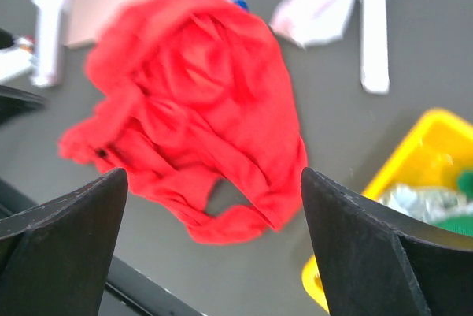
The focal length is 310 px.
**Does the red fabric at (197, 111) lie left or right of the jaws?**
Left

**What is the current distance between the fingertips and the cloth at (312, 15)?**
0.320 metres

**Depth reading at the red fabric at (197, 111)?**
0.424 metres

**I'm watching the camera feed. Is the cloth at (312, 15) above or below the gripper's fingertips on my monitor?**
Above

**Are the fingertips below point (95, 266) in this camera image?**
No

